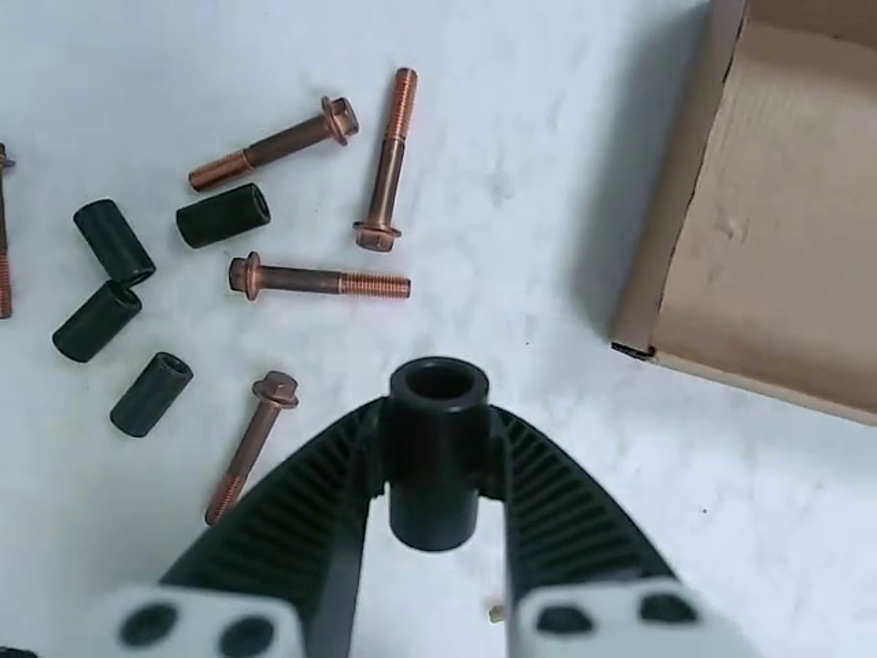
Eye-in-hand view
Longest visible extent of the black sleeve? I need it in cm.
4 cm
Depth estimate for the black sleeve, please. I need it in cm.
12 cm
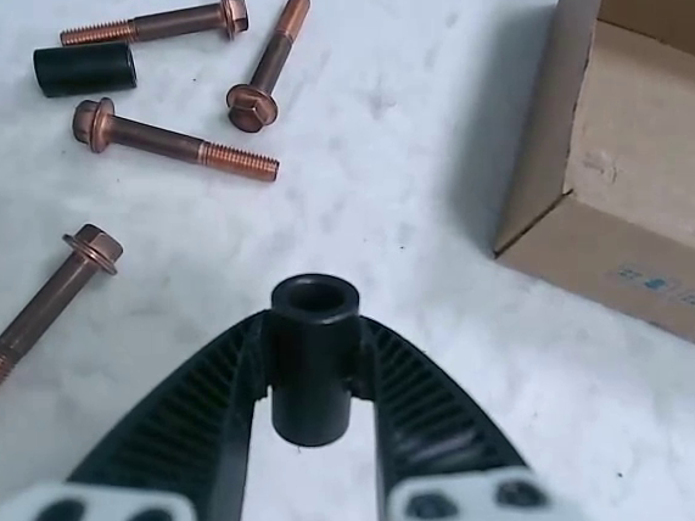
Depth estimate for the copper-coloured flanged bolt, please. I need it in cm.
17 cm
